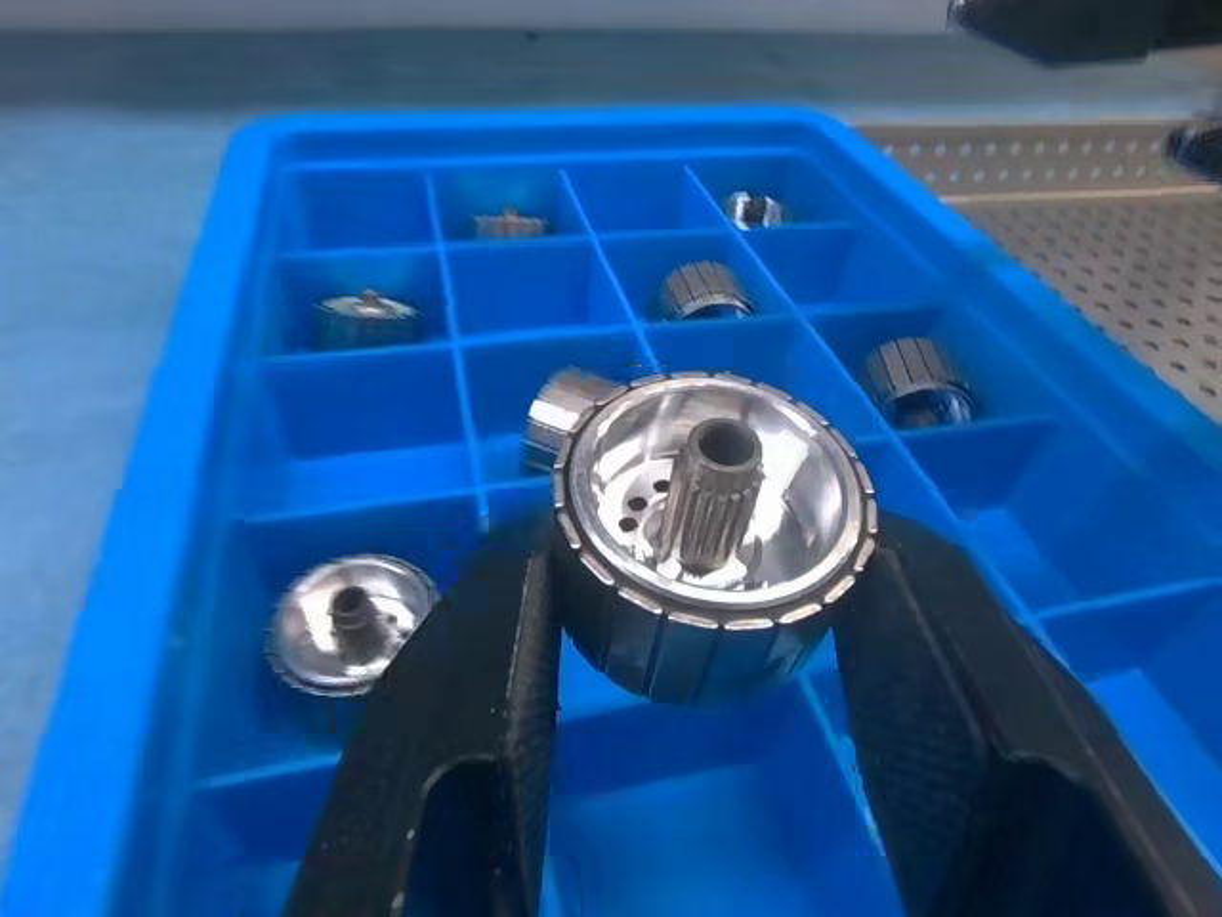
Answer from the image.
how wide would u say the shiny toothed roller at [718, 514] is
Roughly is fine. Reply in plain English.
That'd be about 37 mm.
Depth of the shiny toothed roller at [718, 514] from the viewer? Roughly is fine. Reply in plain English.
It's about 84 mm away.
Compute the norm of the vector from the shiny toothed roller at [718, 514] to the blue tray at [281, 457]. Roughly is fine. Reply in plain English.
The distance is about 160 mm.
